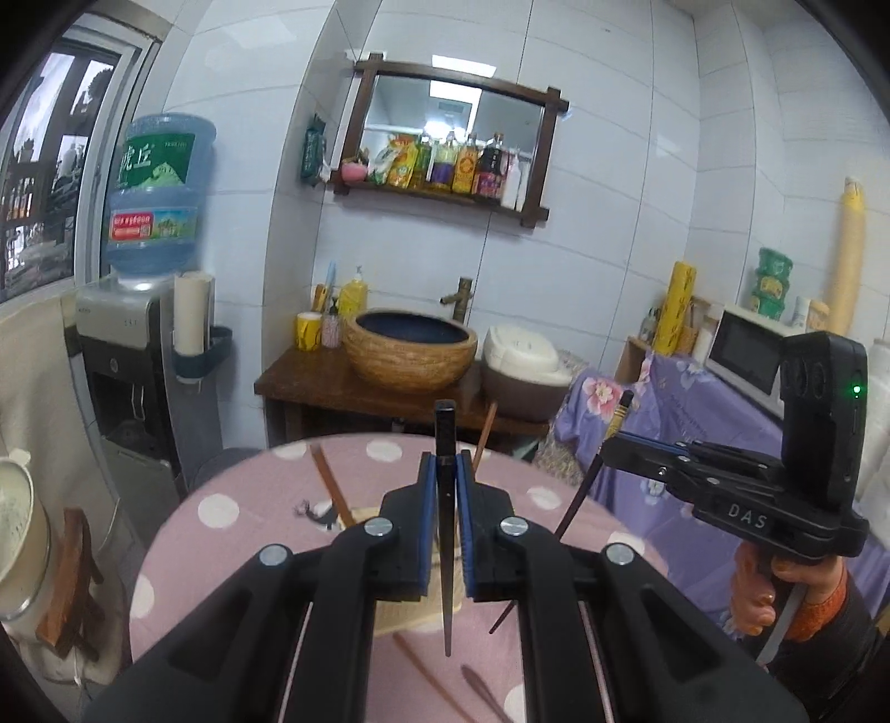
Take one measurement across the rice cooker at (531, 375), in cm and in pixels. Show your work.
Physical span ≈ 22.9 cm
Edge pixels: (482, 364), (570, 384)
Span in the image = √((570 − 482)² + (384 − 364)²) = 90 px
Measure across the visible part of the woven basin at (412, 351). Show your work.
Physical span ≈ 34.9 cm
Edge pixels: (343, 341), (470, 362)
Span in the image = √((470 − 343)² + (362 − 341)²) = 129 px
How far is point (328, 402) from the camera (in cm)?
81.2
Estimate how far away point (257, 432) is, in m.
0.911
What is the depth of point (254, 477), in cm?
48.3
